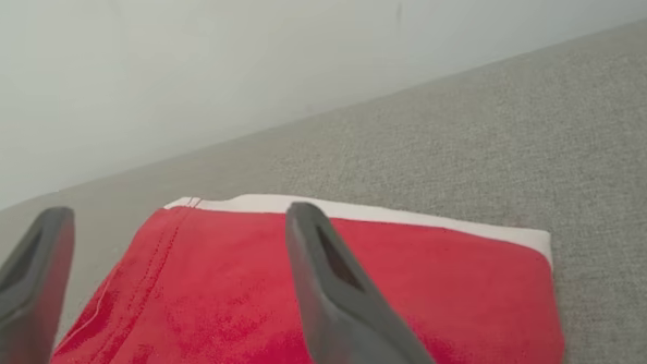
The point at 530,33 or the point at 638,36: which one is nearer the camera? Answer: The point at 638,36.
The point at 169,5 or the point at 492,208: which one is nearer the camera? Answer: The point at 492,208.
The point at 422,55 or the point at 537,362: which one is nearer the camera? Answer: The point at 537,362.
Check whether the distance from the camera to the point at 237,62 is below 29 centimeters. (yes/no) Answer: No.
